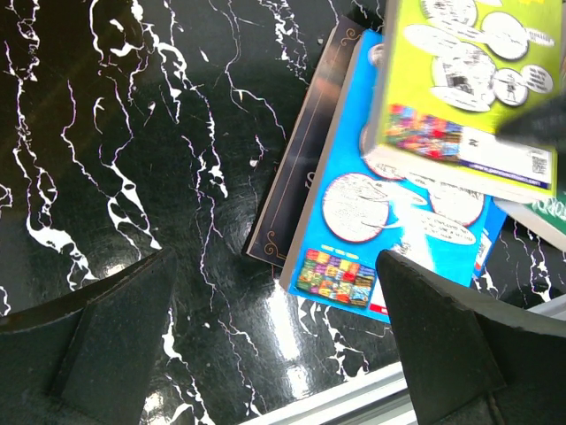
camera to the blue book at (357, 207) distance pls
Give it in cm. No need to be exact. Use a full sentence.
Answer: Looking through the camera, the blue book at (357, 207) is about 23 cm away.
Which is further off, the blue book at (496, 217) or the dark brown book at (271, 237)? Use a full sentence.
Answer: Looking at the blue book at (496, 217) and the dark brown book at (271, 237), the one further back is the blue book.
